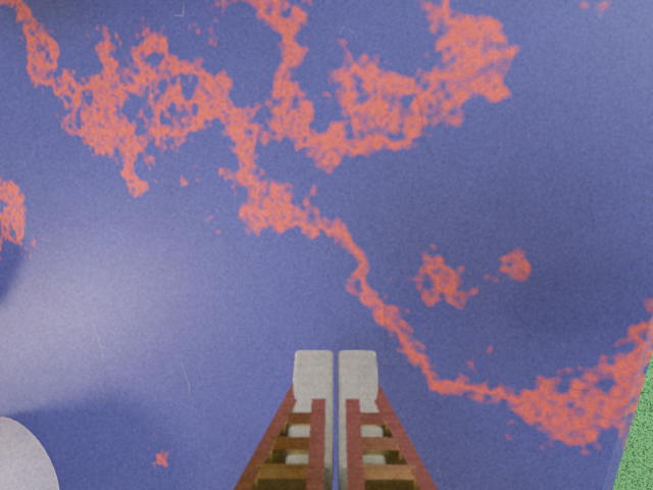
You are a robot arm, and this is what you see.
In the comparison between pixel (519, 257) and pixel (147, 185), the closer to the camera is pixel (519, 257).
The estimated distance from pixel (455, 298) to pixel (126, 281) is 9.2 centimetres.
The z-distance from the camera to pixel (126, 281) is 15.4 centimetres.
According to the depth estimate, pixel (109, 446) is 17.2 centimetres from the camera.
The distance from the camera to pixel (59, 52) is 14.8 centimetres.
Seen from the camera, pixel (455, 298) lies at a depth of 11.4 centimetres.
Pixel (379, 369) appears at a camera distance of 12.5 centimetres.
